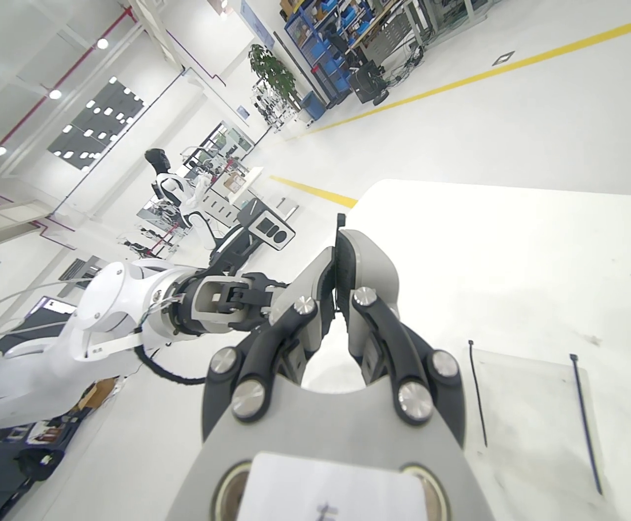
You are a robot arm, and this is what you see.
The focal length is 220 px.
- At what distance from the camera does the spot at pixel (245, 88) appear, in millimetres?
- I'd estimate 5501 millimetres.
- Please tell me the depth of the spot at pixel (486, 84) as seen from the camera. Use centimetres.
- The depth is 180.8 centimetres.
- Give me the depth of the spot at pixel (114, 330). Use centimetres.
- It's 22.0 centimetres away.
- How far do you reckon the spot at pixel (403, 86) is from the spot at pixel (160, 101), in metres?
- They're about 5.416 metres apart.
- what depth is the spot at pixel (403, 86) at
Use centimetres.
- Roughly 302.6 centimetres from the viewpoint.
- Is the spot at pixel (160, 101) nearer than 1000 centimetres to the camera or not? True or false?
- true
